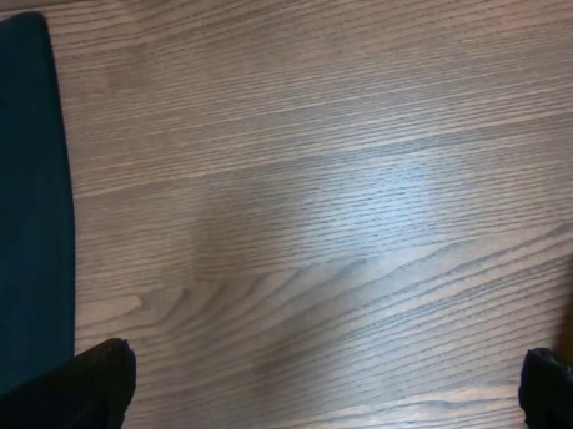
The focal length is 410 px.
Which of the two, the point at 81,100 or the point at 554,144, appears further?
the point at 81,100

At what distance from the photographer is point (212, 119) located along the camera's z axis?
0.35 m

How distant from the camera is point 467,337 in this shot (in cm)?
32.2

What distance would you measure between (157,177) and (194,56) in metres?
0.11

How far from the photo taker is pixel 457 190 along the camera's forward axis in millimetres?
331

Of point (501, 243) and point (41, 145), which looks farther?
point (41, 145)

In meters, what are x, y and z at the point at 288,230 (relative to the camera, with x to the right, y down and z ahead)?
(0.003, 0.013, 0.339)

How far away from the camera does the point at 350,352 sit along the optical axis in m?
0.33

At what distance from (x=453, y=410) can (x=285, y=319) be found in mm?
159

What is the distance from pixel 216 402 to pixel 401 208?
0.719 feet

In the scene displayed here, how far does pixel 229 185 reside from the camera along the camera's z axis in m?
0.35

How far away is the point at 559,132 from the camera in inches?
12.92

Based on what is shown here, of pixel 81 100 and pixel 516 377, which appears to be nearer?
pixel 516 377

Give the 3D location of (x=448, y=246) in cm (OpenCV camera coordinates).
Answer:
(13.7, 2.7, 32.9)

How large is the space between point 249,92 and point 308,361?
230 mm

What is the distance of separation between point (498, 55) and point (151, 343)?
38.3 cm

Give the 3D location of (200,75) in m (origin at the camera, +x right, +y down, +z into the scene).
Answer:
(-0.072, -0.118, 0.354)

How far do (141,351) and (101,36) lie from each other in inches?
10.48

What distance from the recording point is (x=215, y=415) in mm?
333

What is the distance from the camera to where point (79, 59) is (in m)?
0.36

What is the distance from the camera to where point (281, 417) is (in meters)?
0.33
